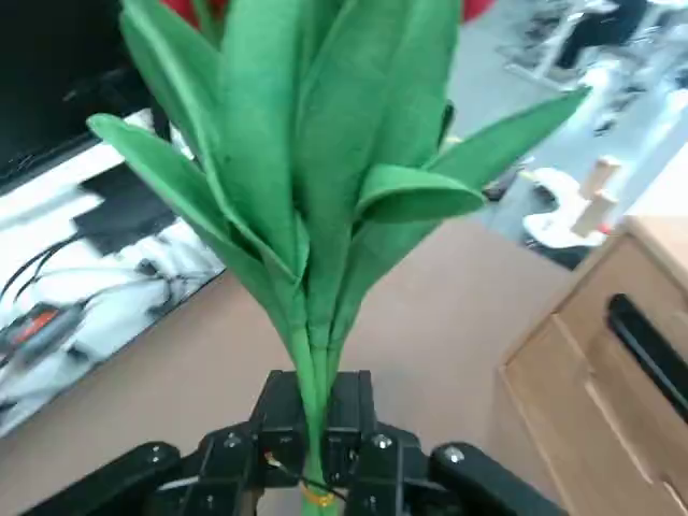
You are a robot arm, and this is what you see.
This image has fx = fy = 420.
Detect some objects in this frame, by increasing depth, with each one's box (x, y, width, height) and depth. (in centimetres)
wooden drawer cabinet: [502, 220, 186, 296], 48.1 cm
wooden block: [571, 190, 47, 48], 215.8 cm
wooden block: [579, 156, 42, 43], 236.8 cm

